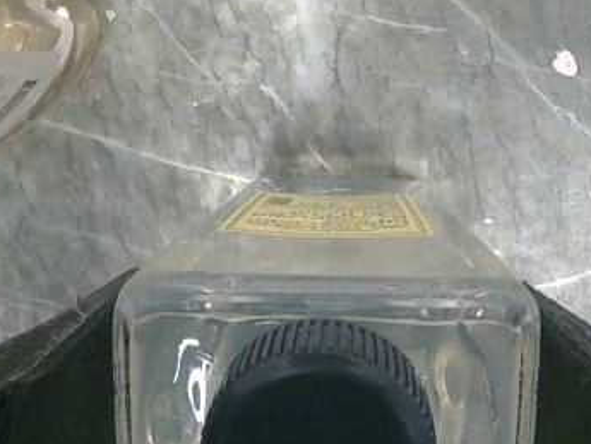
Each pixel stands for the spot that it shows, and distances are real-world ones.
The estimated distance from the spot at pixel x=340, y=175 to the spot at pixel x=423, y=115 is four centimetres.
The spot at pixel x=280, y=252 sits thirteen centimetres from the camera.
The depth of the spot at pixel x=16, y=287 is twenty-nine centimetres.
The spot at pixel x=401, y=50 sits twenty-six centimetres from the camera.
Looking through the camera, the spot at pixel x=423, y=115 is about twenty-seven centimetres away.
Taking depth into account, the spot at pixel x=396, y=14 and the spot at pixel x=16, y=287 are twenty centimetres apart.
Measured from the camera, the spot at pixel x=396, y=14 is twenty-six centimetres away.
